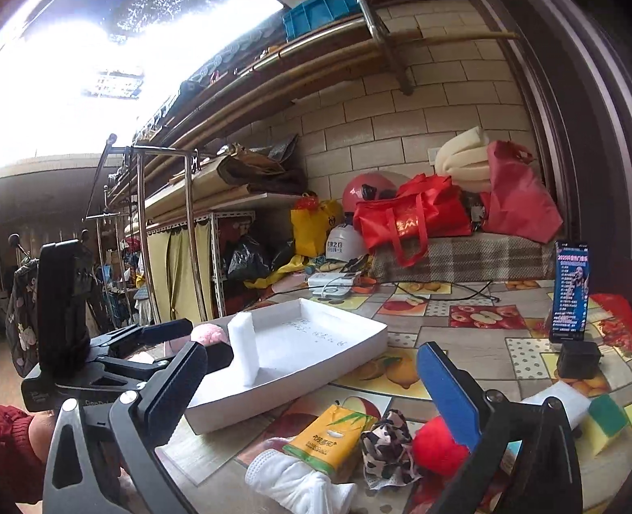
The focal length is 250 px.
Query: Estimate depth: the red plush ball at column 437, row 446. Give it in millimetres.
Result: Its depth is about 121 millimetres.
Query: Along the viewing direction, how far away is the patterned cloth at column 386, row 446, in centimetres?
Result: 13 centimetres.
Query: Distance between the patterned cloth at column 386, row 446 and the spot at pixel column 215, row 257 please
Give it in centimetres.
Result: ~120 centimetres
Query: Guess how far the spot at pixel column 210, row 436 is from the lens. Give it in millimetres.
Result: Its depth is about 199 millimetres.
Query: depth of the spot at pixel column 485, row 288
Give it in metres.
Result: Maybe 0.55 metres.
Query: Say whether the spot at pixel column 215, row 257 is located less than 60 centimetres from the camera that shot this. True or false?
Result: False
